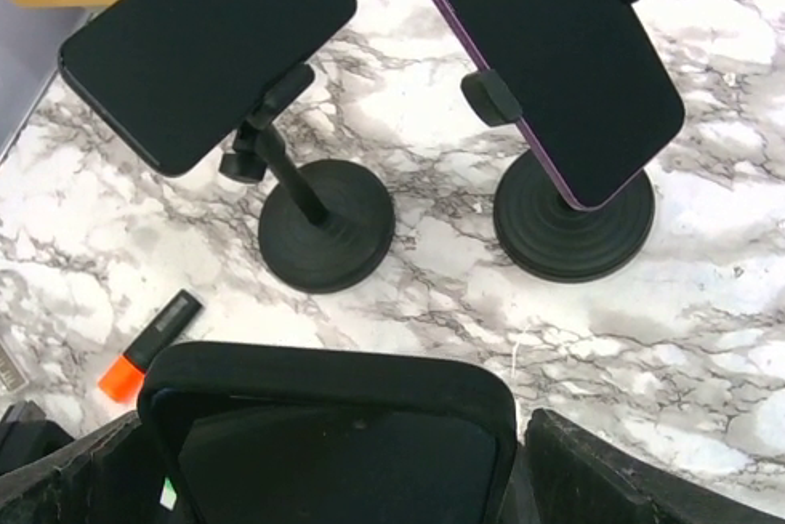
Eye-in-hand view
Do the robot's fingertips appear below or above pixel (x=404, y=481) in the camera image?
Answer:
above
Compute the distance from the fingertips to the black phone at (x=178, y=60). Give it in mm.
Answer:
213
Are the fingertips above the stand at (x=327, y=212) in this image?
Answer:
no
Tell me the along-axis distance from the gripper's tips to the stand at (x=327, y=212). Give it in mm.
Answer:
313
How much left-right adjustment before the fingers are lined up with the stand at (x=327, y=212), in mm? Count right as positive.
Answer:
-23
